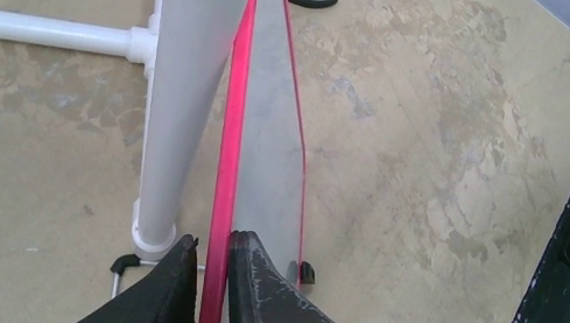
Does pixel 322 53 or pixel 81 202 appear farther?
pixel 322 53

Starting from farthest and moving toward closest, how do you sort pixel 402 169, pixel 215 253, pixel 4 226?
pixel 402 169 → pixel 4 226 → pixel 215 253

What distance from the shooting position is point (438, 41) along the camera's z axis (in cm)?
63.2

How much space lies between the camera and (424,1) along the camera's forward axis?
0.653 meters

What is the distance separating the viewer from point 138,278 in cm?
40.3

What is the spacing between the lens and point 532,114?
0.635 m

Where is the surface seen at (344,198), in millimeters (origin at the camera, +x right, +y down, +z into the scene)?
(57, 37, 500)

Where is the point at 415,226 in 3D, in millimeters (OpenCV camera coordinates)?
(130, 66, 515)

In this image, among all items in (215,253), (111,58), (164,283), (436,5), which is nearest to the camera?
(164,283)

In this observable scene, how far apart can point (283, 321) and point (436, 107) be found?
0.539 metres

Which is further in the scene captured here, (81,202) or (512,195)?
(512,195)

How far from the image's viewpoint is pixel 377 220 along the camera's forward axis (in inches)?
19.79

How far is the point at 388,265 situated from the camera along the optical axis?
488 millimetres

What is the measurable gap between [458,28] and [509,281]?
0.319 meters

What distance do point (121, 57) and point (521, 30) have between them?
0.528 metres

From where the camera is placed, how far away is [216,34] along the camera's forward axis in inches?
6.12

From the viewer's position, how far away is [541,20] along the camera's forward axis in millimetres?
716

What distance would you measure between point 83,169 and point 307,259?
216 millimetres

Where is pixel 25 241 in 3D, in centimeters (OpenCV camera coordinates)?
(-20.9, 6.5, 38.6)

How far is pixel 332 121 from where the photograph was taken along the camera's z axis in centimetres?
53.2

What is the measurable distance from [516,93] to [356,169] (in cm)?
26.4

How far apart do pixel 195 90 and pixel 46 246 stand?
28.2cm

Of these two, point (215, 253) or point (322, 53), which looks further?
point (322, 53)
